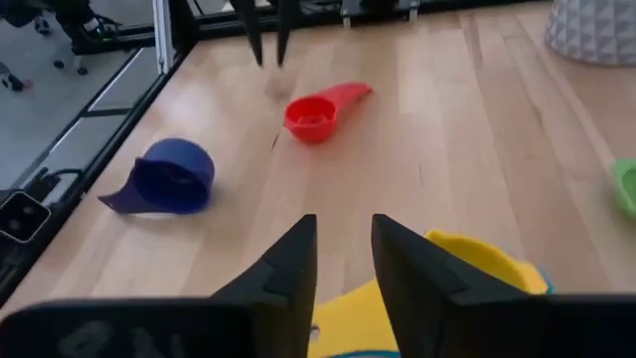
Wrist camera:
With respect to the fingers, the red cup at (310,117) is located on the left.
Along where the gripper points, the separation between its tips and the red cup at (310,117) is 11.3 inches.
